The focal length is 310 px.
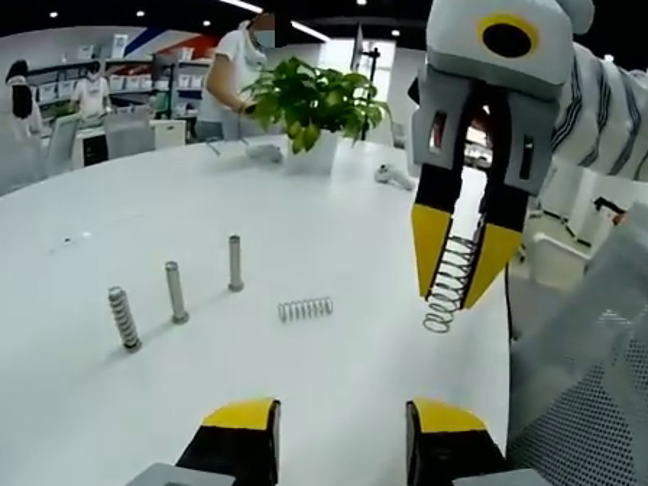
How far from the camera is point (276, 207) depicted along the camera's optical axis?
1.834 feet

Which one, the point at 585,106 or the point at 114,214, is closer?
the point at 585,106

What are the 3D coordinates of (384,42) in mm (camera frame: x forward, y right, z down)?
(5152, 1111, -4075)

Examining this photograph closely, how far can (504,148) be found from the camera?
13.7 cm

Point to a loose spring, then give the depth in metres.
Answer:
(307, 308), 0.288 metres

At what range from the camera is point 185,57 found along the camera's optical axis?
489.4 centimetres

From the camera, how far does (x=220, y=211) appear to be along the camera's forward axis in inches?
20.03

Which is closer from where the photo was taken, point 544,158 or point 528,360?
point 544,158

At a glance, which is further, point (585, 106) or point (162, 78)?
point (162, 78)

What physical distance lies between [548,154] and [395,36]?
6512 mm

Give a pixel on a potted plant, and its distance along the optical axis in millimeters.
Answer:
(313, 106), 746 millimeters

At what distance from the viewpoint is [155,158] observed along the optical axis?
913 millimetres

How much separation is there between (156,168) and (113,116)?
1740 mm

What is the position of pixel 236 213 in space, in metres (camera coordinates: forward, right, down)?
(0.509, -0.150, -0.051)

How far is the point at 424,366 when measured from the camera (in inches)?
9.31

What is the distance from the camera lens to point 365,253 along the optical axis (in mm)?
424

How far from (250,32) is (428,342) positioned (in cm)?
158.0

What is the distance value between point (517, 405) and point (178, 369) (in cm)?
29.8

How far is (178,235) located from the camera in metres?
0.411
